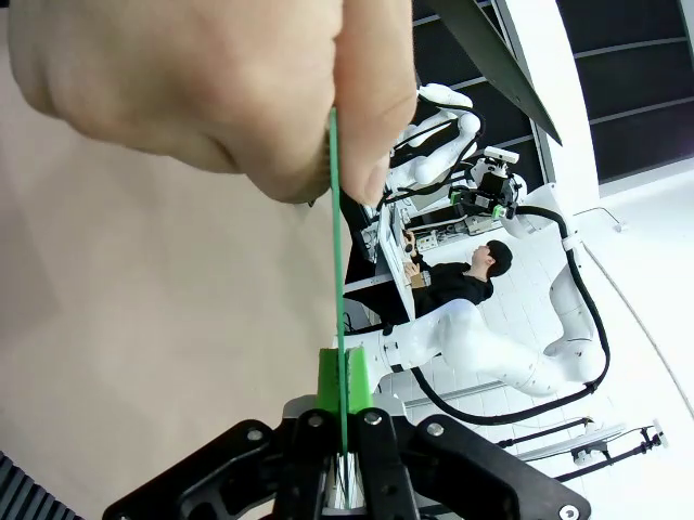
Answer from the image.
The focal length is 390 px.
> Determine whether the spot at [164, 308] or the spot at [392, 211] is closer to the camera.
The spot at [164, 308], I think.
> How far away does the spot at [142, 463] sit from the point where this was shot in cm?
Somewhere near 23.8 cm.
> Where along the depth axis is the spot at [539, 80], counting from the camera in cm?
379.1 cm.
> How far is it from the spot at [142, 463] over to the spot at [392, 211] in cm?
Just about 241.1 cm.
> Relative to the camera, is the spot at [609, 440] nearer than the spot at [676, 271]? True or false?
True
> Determine whether the spot at [76, 412] is located at a distance greater than 9 cm from the camera. True or false?
True
> How far is it from the spot at [609, 440] over to the spot at [76, 412] in cm?
Estimated: 117.2 cm.
> What is the true 3D distance from the spot at [539, 80] to the spot at [164, 308] in cm?
473.0 cm or so.
